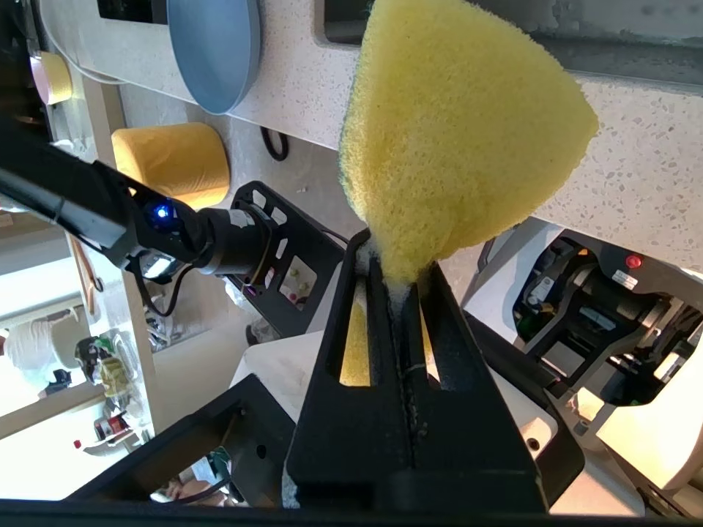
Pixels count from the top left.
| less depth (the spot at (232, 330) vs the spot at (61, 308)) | the spot at (232, 330) |
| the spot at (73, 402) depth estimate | 3.6 m |
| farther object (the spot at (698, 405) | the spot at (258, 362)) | the spot at (698, 405) |
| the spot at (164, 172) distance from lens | 2.2 m |
